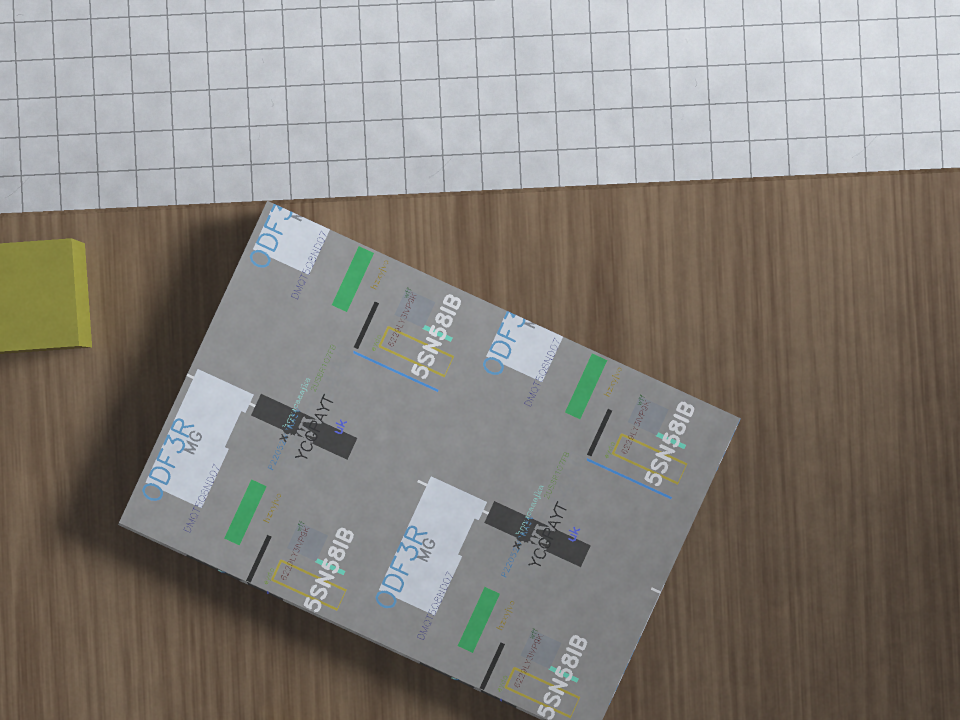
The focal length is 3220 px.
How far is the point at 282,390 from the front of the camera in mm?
1264

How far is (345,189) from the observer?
193.3 centimetres

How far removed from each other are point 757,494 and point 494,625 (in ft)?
0.394

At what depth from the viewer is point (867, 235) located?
1.291 metres

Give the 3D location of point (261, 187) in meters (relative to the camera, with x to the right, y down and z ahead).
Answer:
(-0.131, -0.104, 1.933)

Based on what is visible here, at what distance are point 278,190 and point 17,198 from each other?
6.17 inches

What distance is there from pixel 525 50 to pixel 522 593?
2.383ft

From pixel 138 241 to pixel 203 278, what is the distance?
30mm

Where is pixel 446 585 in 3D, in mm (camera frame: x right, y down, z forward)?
(-13, 88, 1263)

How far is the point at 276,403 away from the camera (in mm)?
1264

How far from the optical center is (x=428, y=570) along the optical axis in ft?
4.144

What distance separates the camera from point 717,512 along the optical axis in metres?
1.290

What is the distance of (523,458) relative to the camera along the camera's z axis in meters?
1.263

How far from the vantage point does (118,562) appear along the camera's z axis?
129.0 centimetres

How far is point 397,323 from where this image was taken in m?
1.264

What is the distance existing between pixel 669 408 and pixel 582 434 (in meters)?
0.036

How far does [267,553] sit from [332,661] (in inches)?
2.27

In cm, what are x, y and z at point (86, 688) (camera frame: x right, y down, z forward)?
(-15.8, 13.2, 129.0)
